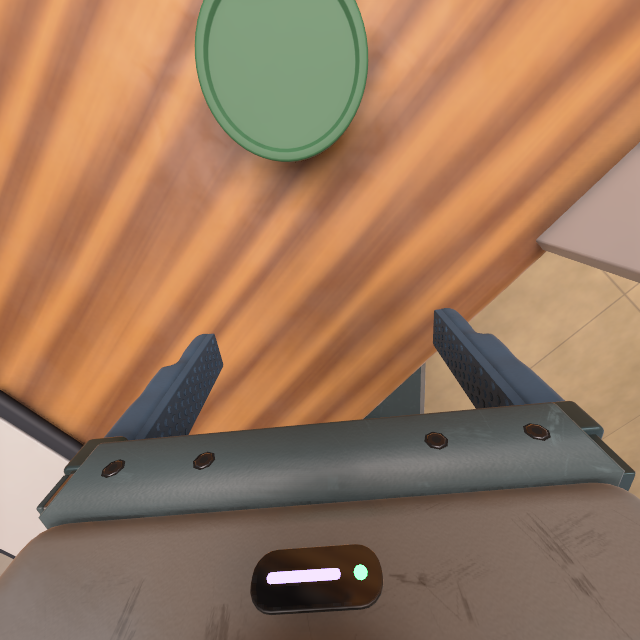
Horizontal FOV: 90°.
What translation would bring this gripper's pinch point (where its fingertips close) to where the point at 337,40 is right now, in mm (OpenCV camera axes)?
(7, -159, 5)

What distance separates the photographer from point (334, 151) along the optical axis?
242 mm

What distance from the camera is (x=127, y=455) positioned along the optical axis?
0.073m

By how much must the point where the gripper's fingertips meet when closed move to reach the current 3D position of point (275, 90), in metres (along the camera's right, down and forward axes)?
(-0.027, -0.139, 0.014)

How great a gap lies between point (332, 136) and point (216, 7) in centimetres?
8.4

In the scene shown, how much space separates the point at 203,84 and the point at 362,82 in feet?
0.290

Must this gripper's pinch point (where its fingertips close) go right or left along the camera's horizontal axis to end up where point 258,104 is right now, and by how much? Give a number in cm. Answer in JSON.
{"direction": "left", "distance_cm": 3.8}

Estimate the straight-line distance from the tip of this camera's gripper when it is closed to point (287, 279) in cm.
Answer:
13.4

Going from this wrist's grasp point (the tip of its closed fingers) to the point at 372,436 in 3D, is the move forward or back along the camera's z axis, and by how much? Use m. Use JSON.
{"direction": "back", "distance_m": 0.094}

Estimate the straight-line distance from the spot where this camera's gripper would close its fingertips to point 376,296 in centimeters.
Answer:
14.2

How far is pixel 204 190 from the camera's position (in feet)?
0.833

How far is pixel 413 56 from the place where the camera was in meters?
0.218

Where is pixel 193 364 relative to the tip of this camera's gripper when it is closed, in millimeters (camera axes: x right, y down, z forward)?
(-57, 10, -28)

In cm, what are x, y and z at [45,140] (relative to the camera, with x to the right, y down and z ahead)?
(-20.8, -13.6, 23.9)

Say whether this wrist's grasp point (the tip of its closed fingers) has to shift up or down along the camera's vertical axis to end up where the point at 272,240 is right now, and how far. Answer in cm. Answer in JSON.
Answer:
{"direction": "up", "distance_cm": 7.8}

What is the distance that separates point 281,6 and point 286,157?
69mm

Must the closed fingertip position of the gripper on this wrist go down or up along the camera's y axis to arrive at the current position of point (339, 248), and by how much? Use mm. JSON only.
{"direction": "up", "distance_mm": 71}

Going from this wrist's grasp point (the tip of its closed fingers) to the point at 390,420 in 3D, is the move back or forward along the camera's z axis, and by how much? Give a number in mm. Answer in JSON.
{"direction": "back", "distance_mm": 90}

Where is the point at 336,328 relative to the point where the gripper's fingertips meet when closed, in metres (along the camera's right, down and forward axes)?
(0.014, -0.001, 0.143)

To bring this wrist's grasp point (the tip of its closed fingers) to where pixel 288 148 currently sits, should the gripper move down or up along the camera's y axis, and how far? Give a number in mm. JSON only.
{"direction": "up", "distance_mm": 113}
